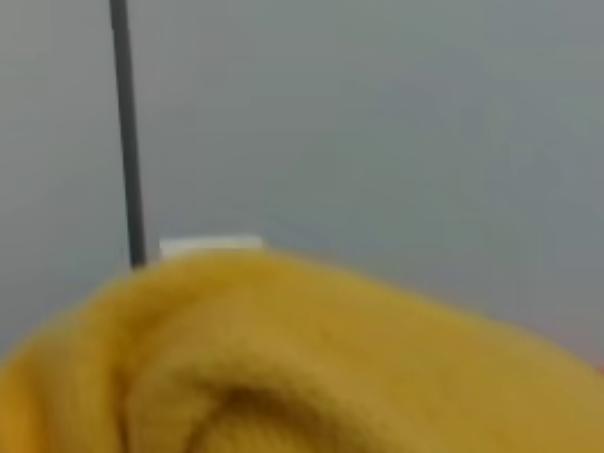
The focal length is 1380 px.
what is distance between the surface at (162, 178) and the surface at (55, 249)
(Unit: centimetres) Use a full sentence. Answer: The distance of the surface at (162, 178) from the surface at (55, 249) is about 3.0 cm.
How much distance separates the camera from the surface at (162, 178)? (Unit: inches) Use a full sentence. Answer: The distance between the lens and the surface at (162, 178) is 12.9 in.
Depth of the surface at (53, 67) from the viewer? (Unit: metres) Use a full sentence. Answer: Along the camera's viewing axis, the surface at (53, 67) is 0.311 m out.
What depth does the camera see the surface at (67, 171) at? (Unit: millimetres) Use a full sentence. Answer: From where the picture was taken, the surface at (67, 171) is about 323 mm away.
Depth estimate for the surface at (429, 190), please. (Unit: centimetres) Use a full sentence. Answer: Relative to the camera, the surface at (429, 190) sits at a depth of 35.2 cm.
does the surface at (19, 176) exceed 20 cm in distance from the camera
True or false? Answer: true
